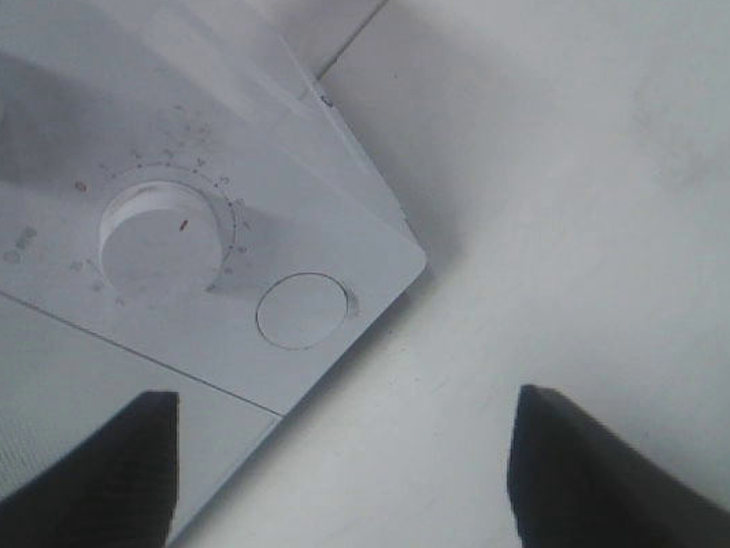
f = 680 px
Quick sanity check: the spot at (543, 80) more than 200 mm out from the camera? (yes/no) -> yes
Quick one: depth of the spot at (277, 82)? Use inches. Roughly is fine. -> Depth: 12 in.
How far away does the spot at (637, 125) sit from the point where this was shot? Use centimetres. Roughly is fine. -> The depth is 25 cm.
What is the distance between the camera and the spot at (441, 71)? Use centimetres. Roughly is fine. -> I'd say 36 cm.
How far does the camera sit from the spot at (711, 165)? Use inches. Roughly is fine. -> Roughly 9 in.
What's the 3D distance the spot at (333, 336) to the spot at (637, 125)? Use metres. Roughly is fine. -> Approximately 0.14 m.
